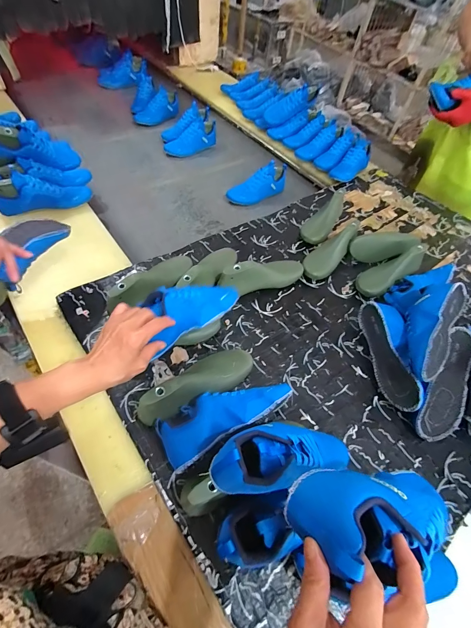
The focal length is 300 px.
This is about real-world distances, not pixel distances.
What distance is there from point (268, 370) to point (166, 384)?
0.723 ft

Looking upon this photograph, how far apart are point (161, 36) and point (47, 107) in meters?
0.68

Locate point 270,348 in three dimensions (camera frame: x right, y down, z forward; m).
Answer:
(0.075, 0.075, 0.656)

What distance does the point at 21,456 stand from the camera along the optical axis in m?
0.36

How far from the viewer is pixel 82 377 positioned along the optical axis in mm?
364

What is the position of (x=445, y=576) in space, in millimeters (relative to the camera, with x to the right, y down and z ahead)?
(301, 377, 436)

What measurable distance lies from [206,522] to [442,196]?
1284mm

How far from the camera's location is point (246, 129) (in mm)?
1373

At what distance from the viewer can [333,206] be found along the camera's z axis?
89.1 centimetres

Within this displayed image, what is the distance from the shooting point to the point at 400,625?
211 mm

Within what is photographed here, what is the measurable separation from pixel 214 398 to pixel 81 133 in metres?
1.30

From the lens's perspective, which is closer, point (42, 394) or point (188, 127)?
point (42, 394)

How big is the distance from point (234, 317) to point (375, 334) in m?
0.30

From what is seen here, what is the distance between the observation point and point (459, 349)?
1.982 feet

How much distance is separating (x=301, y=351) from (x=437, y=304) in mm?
279

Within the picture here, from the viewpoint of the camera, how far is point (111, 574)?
1.148ft

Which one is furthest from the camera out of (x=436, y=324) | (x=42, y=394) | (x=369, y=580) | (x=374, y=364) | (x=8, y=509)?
(x=8, y=509)

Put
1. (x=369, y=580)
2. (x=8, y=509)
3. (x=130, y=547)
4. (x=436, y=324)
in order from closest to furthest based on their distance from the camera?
(x=369, y=580) < (x=130, y=547) < (x=436, y=324) < (x=8, y=509)

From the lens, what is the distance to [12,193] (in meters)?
0.80

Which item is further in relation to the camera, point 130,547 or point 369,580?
point 130,547

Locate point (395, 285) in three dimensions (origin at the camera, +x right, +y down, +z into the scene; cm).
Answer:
(39.9, -7.1, 75.5)

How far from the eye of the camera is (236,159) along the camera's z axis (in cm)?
126.7

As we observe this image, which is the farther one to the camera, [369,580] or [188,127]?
[188,127]
